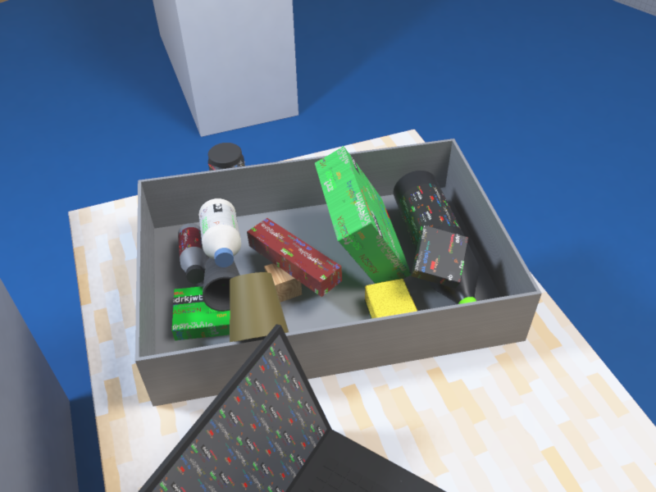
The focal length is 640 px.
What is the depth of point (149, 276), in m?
1.097
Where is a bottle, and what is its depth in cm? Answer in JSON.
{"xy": [192, 252], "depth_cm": 110.1}
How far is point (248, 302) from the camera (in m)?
0.914
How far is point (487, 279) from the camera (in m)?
1.142
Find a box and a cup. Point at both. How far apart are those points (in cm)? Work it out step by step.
Box: at (361, 218), depth ≈ 101.9 cm
Cup: at (254, 307), depth ≈ 91.1 cm
Gap in the image plane ≈ 20.4 cm
Depth gap = 101.9 − 91.1 = 10.8 cm
Total distance = √(gap in the image plane² + depth gap²) = √(20.4² + 10.8²) = 23.1 cm
